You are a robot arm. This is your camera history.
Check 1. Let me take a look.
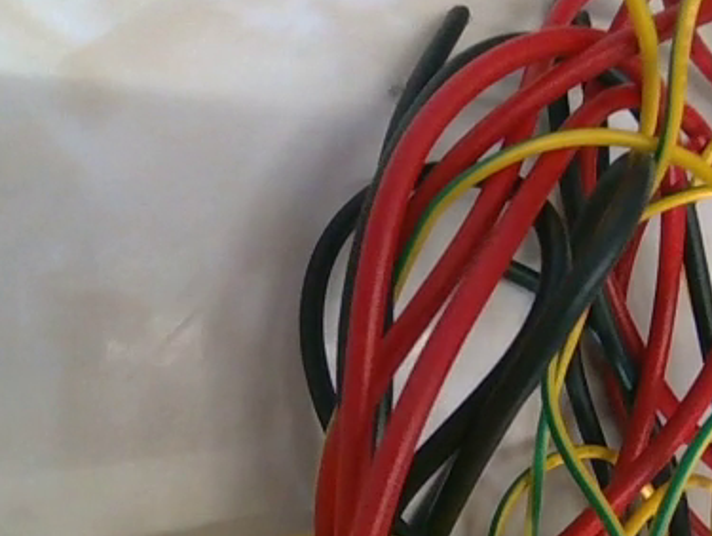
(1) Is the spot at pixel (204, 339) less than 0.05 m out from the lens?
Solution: Nope.
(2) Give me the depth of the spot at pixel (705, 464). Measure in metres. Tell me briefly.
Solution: Close to 0.124 m.
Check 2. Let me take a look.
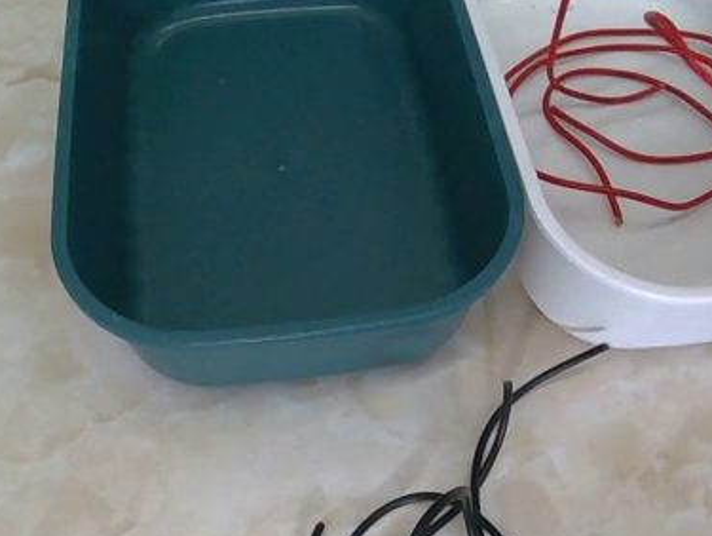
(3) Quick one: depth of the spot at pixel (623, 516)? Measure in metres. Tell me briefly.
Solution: 0.271 m or so.
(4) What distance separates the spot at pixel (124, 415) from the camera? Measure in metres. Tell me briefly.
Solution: About 0.287 m.
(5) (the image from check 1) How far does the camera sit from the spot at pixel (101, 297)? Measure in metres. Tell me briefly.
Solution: 0.088 m.
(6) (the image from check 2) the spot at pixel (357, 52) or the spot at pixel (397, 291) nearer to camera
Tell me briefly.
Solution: The spot at pixel (397, 291).
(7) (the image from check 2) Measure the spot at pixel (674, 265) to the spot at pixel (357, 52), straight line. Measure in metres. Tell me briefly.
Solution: Best guess: 0.189 m.
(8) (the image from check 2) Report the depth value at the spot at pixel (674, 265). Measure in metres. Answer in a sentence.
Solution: The camera is 0.329 m from the spot at pixel (674, 265).
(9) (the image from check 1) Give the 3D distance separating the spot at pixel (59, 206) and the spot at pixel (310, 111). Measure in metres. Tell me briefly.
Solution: Just about 0.035 m.
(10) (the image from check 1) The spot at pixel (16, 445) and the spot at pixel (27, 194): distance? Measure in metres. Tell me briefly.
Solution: Roughly 0.029 m in a straight line.
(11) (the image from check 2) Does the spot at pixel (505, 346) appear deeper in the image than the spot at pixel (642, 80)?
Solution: Nope.
